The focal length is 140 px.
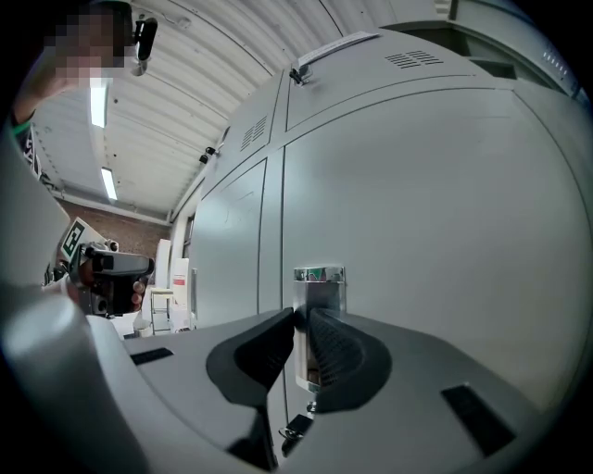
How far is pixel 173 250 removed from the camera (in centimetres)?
266.3

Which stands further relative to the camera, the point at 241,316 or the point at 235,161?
the point at 235,161

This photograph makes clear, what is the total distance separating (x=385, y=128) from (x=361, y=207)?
0.252 ft

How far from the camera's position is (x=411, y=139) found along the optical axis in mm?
75

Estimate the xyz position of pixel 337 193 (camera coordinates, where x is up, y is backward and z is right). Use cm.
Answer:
(3.6, -10.4, 3.0)

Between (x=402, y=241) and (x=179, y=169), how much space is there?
3.119 metres

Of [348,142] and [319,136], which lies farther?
[319,136]

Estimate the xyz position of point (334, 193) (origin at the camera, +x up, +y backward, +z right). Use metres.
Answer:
(0.037, -0.106, 0.027)

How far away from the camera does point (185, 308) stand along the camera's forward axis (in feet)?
3.516

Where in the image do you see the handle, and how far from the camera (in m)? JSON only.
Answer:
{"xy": [319, 277], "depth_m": 0.111}

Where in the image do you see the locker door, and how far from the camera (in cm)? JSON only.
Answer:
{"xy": [417, 231], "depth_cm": 6.9}

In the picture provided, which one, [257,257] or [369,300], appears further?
[257,257]

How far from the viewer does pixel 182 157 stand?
5.425 ft

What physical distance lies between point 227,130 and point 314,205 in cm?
46.9

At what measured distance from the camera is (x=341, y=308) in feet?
0.310

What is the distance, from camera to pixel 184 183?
7.483 ft

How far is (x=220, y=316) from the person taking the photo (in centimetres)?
17.3

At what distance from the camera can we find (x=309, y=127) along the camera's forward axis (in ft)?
0.450

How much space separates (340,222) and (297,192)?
0.054 m
